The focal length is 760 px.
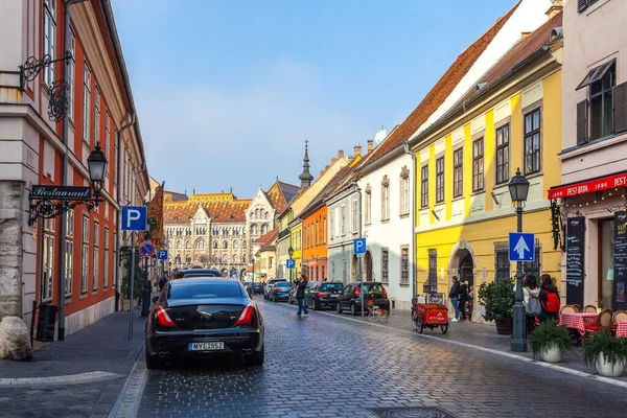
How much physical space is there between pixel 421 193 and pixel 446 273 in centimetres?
510

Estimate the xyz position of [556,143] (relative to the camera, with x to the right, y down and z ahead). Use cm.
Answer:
(619, -166, 1933)

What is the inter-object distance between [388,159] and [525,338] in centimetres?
2241

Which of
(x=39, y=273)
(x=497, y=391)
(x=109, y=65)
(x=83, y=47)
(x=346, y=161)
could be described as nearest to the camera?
(x=497, y=391)

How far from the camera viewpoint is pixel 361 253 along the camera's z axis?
93.8 feet

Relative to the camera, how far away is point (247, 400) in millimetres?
8883

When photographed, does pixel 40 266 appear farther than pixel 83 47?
No

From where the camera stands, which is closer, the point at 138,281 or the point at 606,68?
the point at 606,68

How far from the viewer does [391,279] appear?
36375 mm

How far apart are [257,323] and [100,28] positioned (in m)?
12.9

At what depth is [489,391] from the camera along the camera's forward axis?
9703 millimetres

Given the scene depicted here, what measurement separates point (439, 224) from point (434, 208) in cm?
100

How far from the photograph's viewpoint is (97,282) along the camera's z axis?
24234 mm

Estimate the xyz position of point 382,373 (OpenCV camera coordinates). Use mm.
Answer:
(1057, 2504, 11539)

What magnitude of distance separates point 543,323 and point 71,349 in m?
8.63

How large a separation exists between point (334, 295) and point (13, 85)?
82.1 feet

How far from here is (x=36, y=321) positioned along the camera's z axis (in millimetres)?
13383

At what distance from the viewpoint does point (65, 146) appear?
1616cm

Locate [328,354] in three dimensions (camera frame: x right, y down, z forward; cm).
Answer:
(29, 277, 1444)

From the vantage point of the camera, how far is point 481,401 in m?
8.85

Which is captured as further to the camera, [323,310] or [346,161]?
[346,161]

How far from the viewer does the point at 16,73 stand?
12.5 meters

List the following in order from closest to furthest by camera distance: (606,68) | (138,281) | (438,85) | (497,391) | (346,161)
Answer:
(497,391), (606,68), (138,281), (438,85), (346,161)
